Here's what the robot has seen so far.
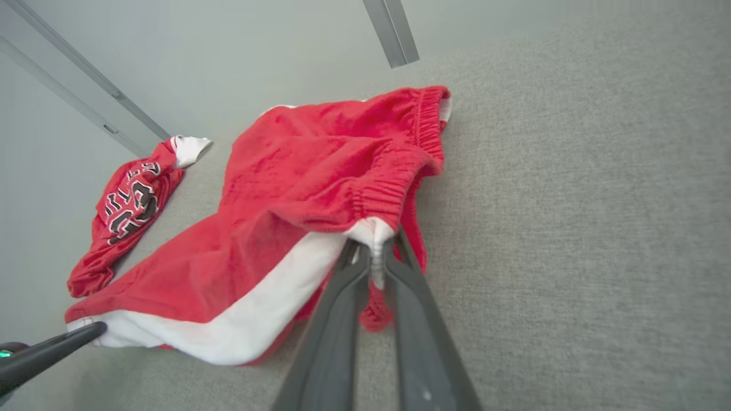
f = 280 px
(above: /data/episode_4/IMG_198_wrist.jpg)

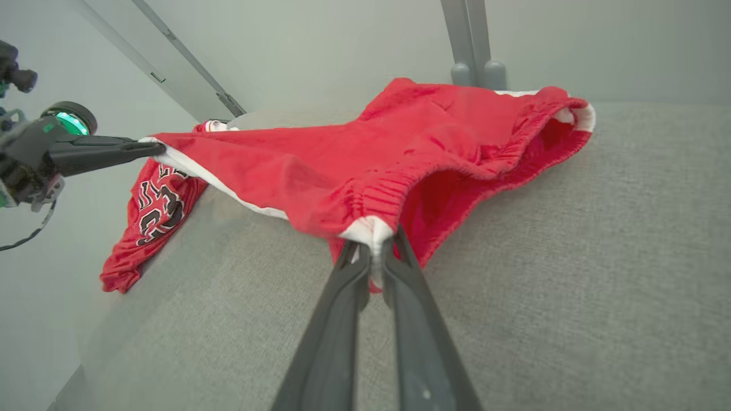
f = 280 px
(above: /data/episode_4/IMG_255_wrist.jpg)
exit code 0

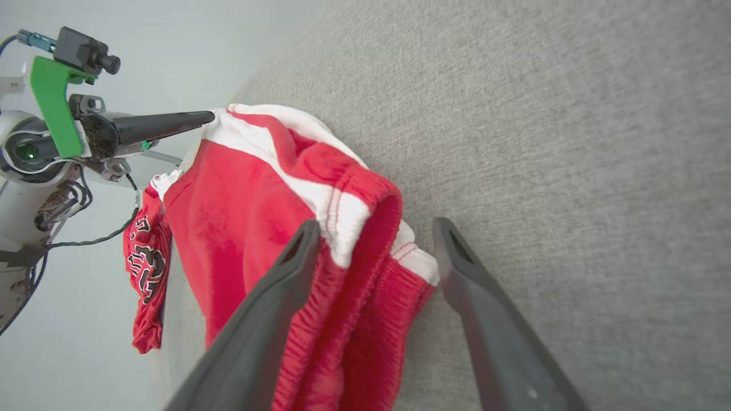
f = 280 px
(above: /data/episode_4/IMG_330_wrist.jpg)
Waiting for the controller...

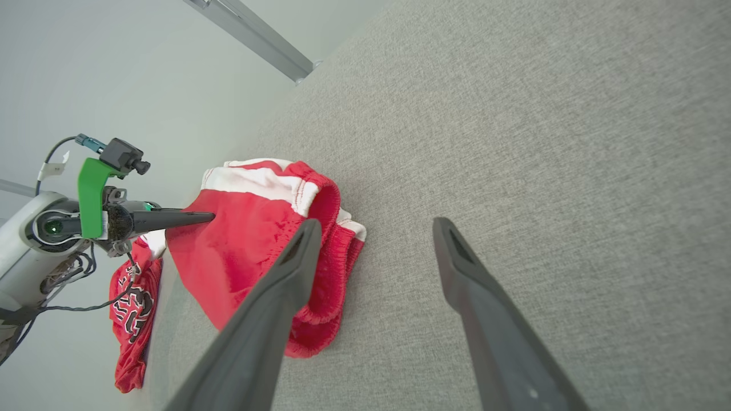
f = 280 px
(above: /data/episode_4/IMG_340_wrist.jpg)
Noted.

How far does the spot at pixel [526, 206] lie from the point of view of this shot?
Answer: 14.1 cm.
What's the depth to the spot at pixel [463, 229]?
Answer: 16.0 cm.
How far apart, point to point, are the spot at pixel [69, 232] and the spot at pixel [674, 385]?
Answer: 49.1 cm.
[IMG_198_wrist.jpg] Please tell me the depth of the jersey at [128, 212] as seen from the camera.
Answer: 39.7 cm.
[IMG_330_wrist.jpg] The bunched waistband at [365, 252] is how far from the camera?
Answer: 10.9 cm.
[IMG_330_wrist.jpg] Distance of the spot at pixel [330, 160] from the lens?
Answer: 12.1 cm.
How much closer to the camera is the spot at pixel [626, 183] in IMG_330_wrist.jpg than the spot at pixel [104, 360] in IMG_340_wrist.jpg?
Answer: 73.7 cm.
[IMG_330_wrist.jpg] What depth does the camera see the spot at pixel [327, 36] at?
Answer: 22.4 cm.
